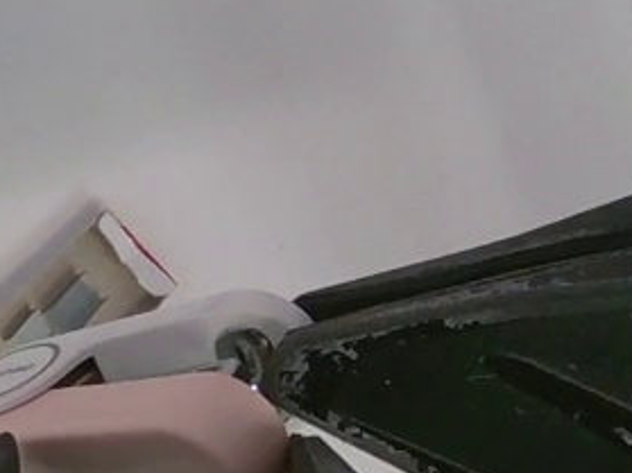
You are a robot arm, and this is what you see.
Please tell me whether the small pink-and-white plastic stapler at [125, 462] or the spot at [105, 168] is farther from the camera. Tell me briefly.

The spot at [105, 168] is further.

which is deeper the spot at [626, 284] or the spot at [60, 75]
Tell me briefly.

The spot at [60, 75] is more distant.

distance from camera to the spot at [619, 211]? Tell me briefly.

Depth: 166 mm.

For the spot at [141, 30] and the spot at [458, 388], whose distance to the camera is larger? Tell me briefly.

The farther one is the spot at [141, 30].

Roughly how far is the small pink-and-white plastic stapler at [125, 462] from the spot at [340, 363] in the actual scene? Tell me briefly.

About 38 mm, straight-line.

